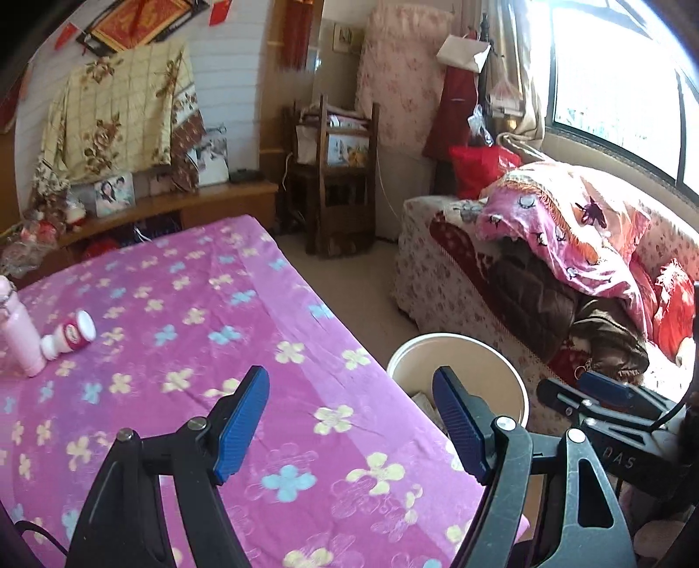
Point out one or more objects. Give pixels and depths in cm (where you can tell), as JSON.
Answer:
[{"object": "upright pink bottle", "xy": [20, 337]}, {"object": "small red-and-white bottle", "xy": [72, 334]}, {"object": "table", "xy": [184, 306], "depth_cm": 36.9}]

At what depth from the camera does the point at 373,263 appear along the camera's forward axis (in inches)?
59.51

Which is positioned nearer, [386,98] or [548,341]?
[548,341]

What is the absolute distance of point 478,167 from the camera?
33.01 inches

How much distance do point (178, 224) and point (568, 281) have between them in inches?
64.63

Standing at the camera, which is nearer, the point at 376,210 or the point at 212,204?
the point at 212,204

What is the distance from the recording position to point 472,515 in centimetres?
16.3

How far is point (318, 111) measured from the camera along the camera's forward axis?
44.63 inches

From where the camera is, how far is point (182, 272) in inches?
17.74

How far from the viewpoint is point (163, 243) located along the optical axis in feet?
1.85

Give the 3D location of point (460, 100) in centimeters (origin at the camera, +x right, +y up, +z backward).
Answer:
(57.5, 103.0, -101.2)

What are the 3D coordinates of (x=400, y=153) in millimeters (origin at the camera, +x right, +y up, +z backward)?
(316, 891, -1437)

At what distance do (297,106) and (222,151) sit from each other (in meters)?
0.53

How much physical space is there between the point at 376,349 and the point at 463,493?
0.78 metres

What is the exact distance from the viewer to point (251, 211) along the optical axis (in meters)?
1.34

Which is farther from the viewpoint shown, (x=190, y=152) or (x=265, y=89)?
(x=265, y=89)

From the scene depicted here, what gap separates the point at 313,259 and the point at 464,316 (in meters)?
0.95

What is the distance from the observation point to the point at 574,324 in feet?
1.55
